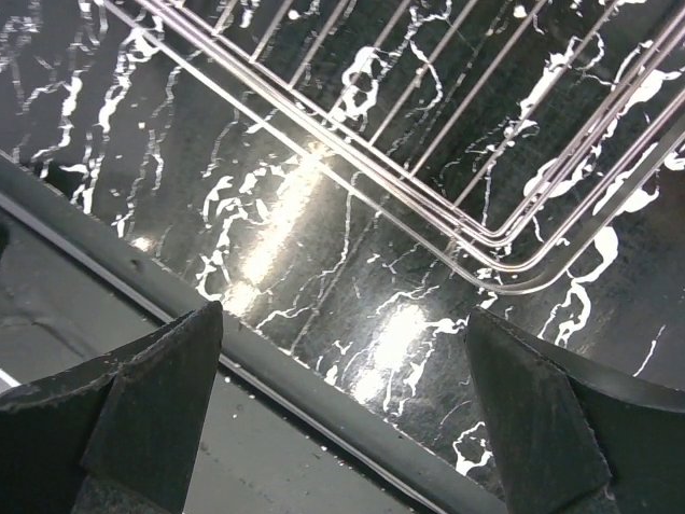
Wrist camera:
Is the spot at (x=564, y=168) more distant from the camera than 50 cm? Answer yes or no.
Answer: no
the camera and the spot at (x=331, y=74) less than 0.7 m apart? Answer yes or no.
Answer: yes
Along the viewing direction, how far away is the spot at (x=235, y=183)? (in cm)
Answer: 29.2 cm
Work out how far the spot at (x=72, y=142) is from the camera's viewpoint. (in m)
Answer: 0.321 m
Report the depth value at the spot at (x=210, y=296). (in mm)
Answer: 306 mm
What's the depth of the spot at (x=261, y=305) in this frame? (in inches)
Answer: 11.7 in
